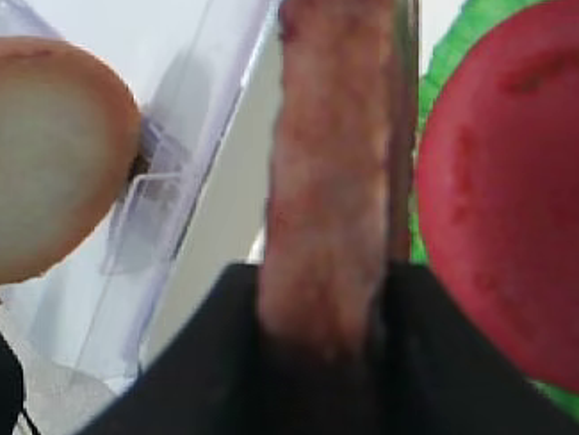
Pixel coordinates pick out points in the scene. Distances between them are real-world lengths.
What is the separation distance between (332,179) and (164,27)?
23.4cm

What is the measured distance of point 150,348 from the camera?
0.989ft

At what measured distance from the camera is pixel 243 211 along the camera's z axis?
28.3 cm

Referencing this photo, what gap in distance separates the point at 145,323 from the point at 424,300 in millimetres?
224

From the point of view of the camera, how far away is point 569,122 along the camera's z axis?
6.80 inches

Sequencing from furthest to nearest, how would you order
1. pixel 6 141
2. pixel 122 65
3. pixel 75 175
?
1. pixel 122 65
2. pixel 75 175
3. pixel 6 141

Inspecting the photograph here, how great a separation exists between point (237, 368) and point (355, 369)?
0.047 feet

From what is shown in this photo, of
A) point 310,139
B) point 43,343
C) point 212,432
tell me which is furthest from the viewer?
point 43,343

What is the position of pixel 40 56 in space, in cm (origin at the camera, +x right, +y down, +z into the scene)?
(-7.7, -5.0, 27.1)

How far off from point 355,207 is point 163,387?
0.093ft

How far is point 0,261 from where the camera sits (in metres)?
0.303

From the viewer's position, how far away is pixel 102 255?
1.166ft

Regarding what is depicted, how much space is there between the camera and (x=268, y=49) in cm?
25.0

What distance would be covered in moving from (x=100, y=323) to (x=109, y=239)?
0.118 feet

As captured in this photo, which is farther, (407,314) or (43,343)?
(43,343)

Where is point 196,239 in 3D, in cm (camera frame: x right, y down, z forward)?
(-3.0, 0.7, 28.2)

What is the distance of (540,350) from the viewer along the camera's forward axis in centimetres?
18.2

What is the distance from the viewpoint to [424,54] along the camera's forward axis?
239 mm

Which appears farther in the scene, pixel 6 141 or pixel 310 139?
pixel 6 141

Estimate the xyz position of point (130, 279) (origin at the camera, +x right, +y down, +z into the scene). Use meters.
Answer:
(-0.061, 0.023, 0.341)

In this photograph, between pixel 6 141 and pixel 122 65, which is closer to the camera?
pixel 6 141

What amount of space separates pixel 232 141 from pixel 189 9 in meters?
0.068

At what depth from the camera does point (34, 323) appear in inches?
15.55
